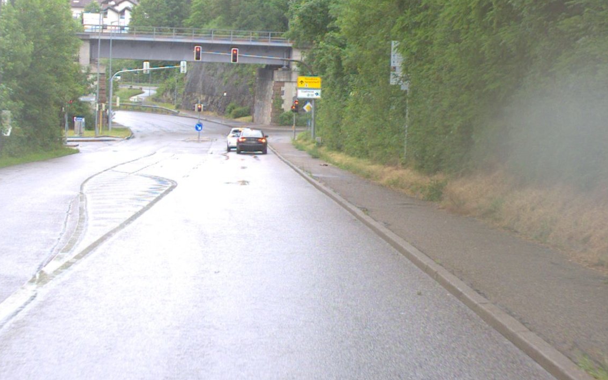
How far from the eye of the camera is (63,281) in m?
17.3

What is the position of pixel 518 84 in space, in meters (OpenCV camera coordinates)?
(4.10, -2.00, 35.06)

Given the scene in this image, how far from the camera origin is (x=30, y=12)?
79648 mm

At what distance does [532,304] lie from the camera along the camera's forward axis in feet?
49.7

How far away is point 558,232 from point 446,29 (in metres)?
19.6

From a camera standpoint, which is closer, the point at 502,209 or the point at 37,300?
the point at 37,300

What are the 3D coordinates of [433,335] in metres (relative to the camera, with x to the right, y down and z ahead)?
(0.95, 1.06, 13.47)

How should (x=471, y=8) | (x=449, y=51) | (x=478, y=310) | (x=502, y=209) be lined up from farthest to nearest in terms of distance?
(x=449, y=51), (x=471, y=8), (x=502, y=209), (x=478, y=310)

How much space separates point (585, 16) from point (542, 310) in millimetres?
16519

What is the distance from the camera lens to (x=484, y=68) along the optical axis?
37.1 metres

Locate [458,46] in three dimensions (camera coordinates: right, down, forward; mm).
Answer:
(3514, -3249, 41703)

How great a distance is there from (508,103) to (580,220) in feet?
39.3

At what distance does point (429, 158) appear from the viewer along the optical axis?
1996 inches

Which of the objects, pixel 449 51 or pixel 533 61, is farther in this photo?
pixel 449 51

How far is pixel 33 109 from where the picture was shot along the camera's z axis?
79689 mm

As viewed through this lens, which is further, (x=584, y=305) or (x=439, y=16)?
(x=439, y=16)

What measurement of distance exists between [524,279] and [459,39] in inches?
842

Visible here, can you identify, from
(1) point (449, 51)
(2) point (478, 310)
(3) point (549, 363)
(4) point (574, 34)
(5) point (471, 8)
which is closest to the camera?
(3) point (549, 363)

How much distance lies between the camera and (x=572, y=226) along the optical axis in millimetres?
24789

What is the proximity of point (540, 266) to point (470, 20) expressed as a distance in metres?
18.7

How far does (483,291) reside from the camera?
15952 mm

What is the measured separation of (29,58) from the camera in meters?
79.1

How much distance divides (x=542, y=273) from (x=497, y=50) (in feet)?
61.7
